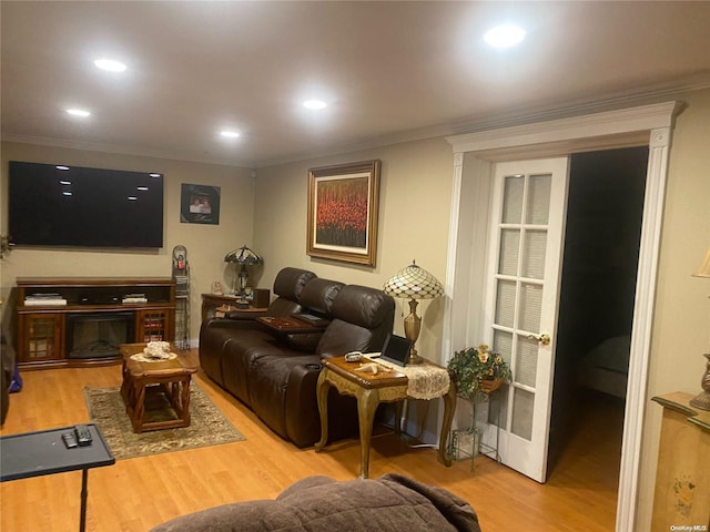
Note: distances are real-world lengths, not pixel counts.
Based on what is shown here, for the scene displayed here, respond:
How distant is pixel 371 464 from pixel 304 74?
2.44 meters

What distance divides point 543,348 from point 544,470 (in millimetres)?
767

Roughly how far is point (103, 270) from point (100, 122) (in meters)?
2.02

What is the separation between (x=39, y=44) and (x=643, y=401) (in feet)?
10.8

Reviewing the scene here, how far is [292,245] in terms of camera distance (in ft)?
18.2

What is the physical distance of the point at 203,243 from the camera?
6129 mm

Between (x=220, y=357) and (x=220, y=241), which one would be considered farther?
(x=220, y=241)

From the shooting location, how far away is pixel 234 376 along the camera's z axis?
4.27m

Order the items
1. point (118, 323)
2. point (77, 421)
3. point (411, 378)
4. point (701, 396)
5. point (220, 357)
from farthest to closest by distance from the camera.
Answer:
point (118, 323) > point (220, 357) > point (77, 421) > point (411, 378) > point (701, 396)

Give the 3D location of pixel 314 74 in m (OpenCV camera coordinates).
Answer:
(-0.20, -0.94, 2.50)

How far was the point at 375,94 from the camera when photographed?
2.83m

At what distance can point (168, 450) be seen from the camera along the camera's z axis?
341 cm

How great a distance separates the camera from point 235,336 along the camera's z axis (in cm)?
458

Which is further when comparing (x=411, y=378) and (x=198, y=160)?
(x=198, y=160)

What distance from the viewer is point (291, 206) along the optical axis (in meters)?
5.55

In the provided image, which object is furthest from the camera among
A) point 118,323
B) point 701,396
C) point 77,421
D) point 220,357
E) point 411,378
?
point 118,323

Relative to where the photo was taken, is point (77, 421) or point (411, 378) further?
point (77, 421)

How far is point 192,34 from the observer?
2.05 meters

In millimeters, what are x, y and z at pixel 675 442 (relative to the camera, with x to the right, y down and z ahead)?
(1377, 761, 2188)

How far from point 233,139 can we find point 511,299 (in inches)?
111

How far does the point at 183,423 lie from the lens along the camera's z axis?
378cm

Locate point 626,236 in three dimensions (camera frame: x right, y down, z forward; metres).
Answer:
(2.45, -0.27, 4.60)

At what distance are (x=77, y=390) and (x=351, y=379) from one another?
2.78 metres
